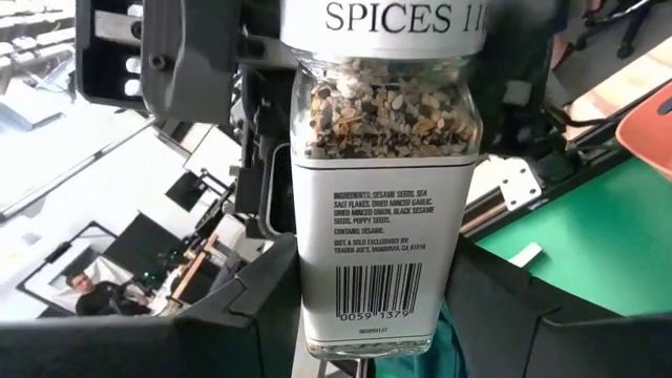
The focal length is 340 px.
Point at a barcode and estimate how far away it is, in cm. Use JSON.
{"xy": [376, 288], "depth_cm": 9.0}
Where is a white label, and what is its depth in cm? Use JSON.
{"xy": [389, 29], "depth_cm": 5.9}
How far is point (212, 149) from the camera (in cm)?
426.8
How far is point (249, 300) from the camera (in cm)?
6.3
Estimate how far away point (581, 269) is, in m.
0.379
